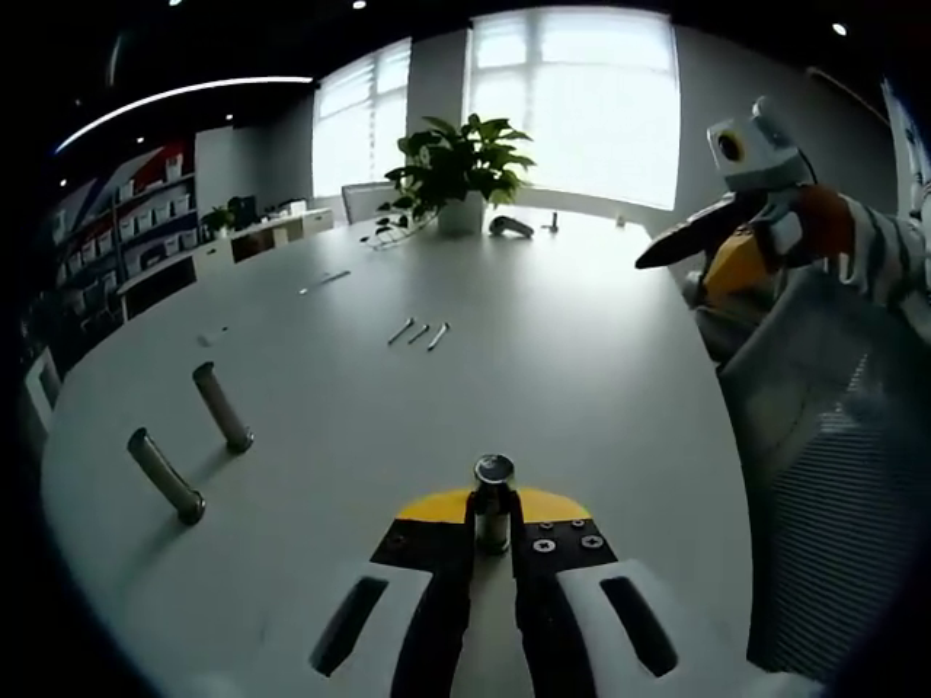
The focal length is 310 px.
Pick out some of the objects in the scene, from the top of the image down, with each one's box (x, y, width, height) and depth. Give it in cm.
- green potted plant: [377, 115, 158, 119], 69.5 cm
- gray chair: [342, 182, 55, 42], 142.5 cm
- white cabinet: [303, 208, 32, 28], 256.2 cm

